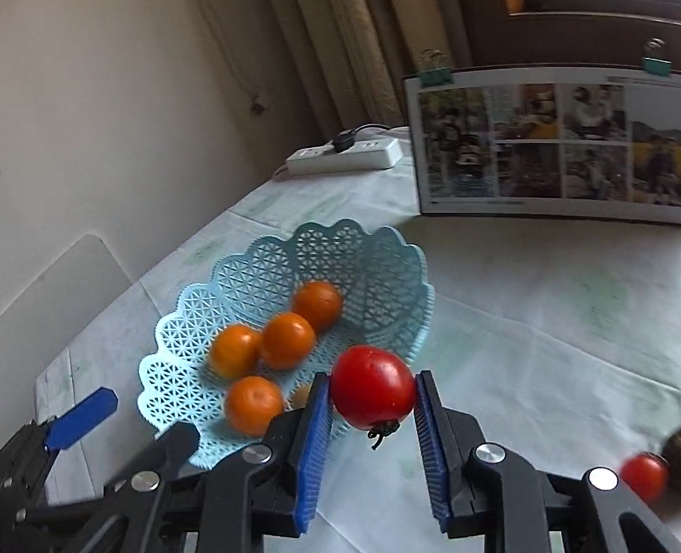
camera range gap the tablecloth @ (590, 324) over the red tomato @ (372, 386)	4 inches.
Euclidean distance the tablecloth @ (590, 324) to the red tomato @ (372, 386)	7 inches.
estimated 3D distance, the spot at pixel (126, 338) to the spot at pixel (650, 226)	22 inches.
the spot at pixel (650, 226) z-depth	10 inches.
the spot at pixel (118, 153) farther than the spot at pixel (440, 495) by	23 inches.
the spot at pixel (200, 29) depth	26 inches.
